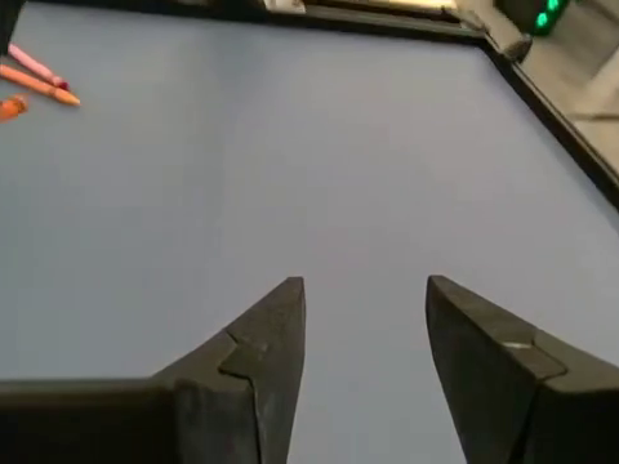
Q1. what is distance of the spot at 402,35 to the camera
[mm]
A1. Approximately 566 millimetres.

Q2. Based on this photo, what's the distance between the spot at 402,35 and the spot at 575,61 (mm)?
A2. That's roughly 3036 millimetres.

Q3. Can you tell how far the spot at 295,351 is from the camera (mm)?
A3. Somewhere near 89 millimetres.

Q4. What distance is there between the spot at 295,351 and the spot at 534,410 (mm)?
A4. Just about 46 millimetres.

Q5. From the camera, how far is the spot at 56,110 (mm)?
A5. That's 349 millimetres.

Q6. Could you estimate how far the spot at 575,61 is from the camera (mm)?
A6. 2858 millimetres from the camera.

